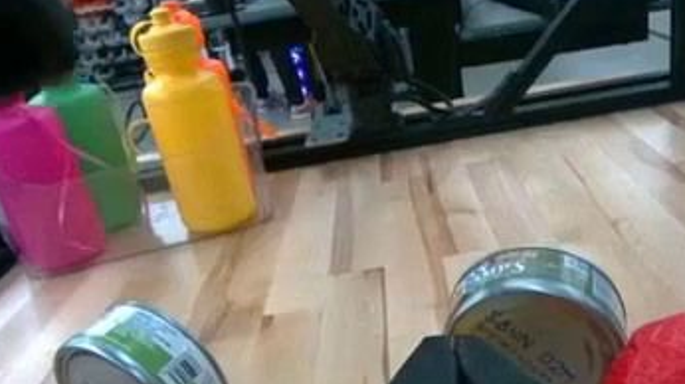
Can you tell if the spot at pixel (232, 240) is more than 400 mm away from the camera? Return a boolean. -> True
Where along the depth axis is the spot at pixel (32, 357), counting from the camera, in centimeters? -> 46.2 cm.
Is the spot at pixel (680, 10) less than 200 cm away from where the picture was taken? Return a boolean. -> True
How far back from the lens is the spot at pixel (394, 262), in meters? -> 0.485 m.
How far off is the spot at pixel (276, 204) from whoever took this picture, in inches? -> 25.6 in.
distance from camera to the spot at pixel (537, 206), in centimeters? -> 52.5 cm.
